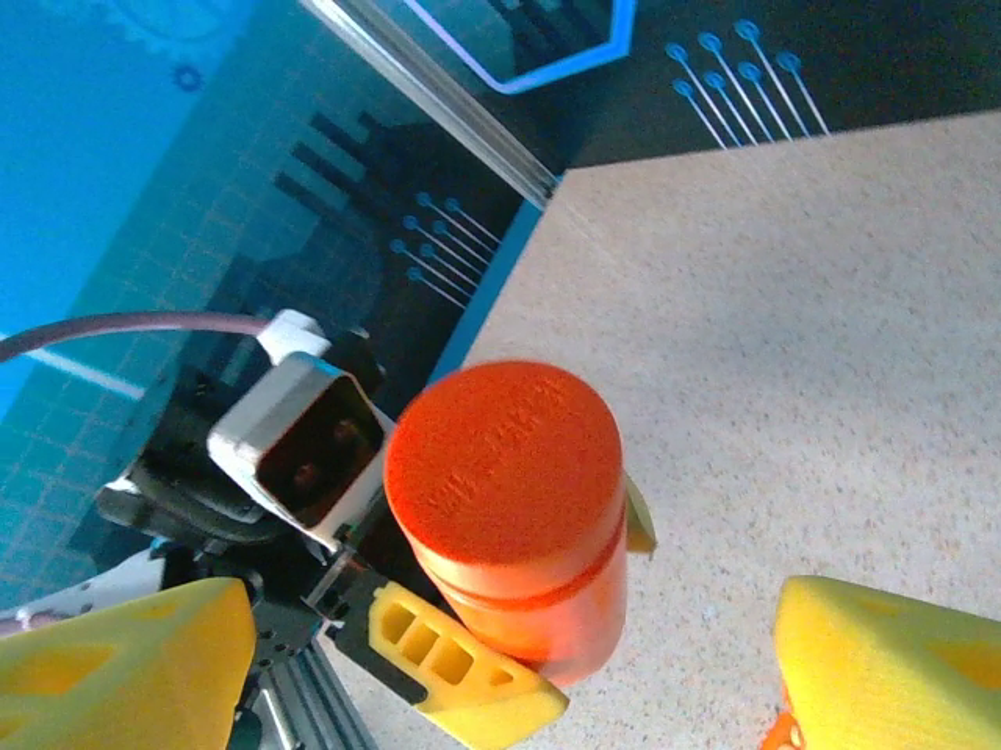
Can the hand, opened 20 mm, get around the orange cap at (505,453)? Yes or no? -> no
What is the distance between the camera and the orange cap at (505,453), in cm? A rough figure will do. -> 13 cm or so.
